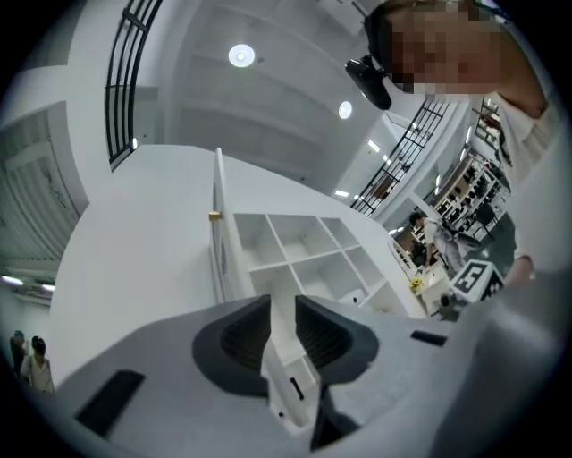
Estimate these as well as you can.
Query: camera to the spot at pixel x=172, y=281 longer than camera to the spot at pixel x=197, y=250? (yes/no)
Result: No.
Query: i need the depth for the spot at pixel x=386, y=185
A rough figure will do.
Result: Depth: 4039 millimetres.
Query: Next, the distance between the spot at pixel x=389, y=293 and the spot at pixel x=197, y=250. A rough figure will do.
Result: I'd say 1276 millimetres.
